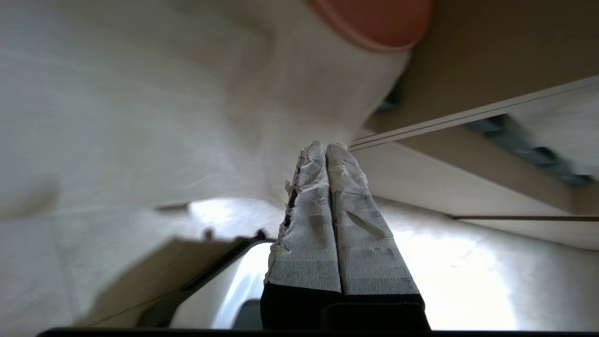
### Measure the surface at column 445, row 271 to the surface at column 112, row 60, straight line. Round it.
Roughly 121 cm.

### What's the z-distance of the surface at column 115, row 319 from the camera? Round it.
The surface at column 115, row 319 sits about 60 cm away.

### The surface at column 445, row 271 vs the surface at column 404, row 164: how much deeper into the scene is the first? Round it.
I'd say 56 cm.

